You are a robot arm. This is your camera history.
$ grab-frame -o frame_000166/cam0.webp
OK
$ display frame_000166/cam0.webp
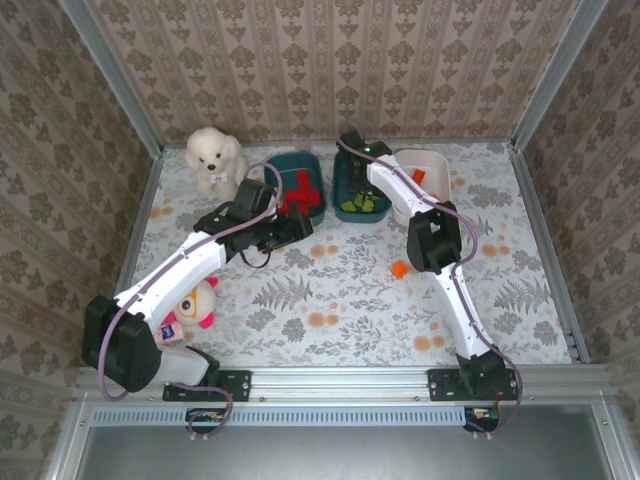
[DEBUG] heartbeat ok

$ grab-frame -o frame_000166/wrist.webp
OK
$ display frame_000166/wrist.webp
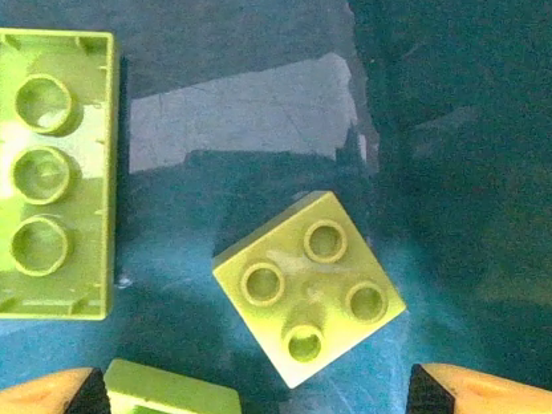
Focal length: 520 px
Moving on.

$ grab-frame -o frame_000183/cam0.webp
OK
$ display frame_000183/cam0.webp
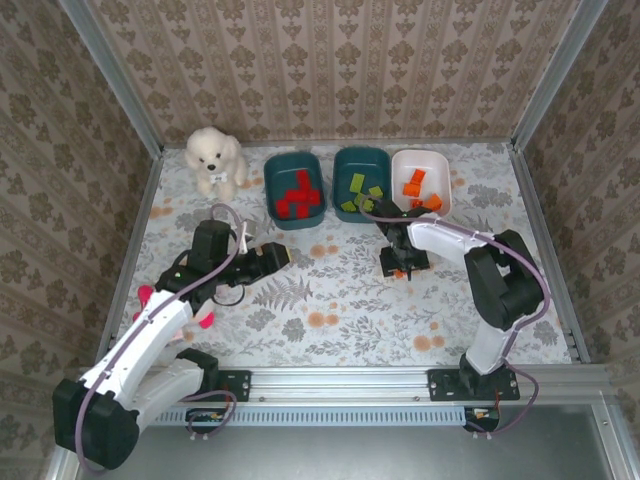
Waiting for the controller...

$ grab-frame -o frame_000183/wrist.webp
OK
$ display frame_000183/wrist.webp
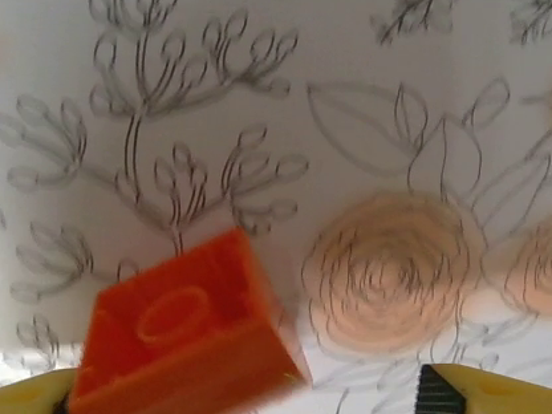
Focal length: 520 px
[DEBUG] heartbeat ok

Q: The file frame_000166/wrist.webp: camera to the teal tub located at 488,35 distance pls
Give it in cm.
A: about 8.7 cm
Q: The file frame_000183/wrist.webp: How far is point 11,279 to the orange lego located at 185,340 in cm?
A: about 4.2 cm
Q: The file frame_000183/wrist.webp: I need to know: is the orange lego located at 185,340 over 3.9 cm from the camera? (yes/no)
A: yes
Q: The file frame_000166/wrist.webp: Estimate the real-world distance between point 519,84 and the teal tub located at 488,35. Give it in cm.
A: about 1.1 cm
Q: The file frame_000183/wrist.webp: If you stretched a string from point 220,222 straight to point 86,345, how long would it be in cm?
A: about 3.2 cm
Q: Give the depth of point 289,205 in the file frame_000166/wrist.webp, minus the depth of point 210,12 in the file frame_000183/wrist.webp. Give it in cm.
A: 4.7 cm
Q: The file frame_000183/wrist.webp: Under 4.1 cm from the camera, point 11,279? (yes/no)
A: no
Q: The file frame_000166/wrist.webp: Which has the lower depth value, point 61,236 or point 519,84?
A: point 519,84
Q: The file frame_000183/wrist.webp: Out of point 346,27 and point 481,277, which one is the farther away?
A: point 481,277
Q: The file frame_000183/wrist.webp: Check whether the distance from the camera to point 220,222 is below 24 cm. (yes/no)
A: yes
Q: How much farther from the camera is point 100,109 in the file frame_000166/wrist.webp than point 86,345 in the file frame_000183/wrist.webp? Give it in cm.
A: 3.3 cm
